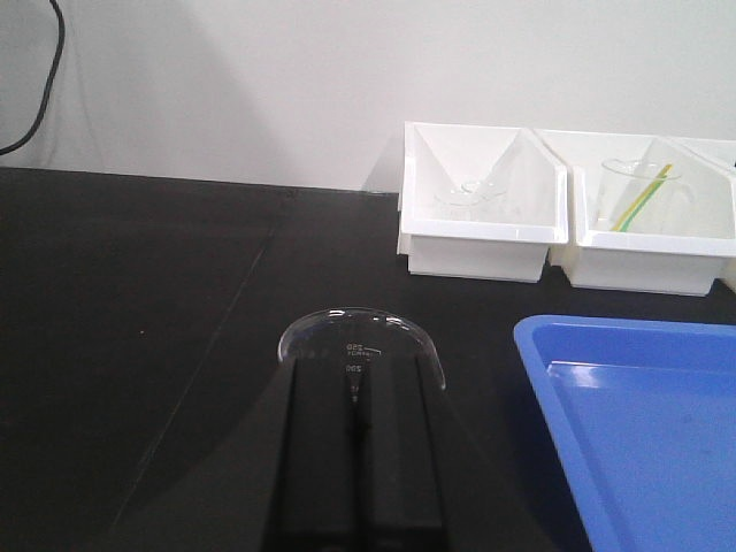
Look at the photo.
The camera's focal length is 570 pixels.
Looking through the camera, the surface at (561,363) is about 42 cm away.
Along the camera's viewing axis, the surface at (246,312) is 49 cm out.
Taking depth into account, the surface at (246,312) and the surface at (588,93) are 52 cm apart.
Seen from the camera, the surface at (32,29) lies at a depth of 75 cm.
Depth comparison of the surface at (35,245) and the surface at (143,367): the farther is the surface at (35,245).
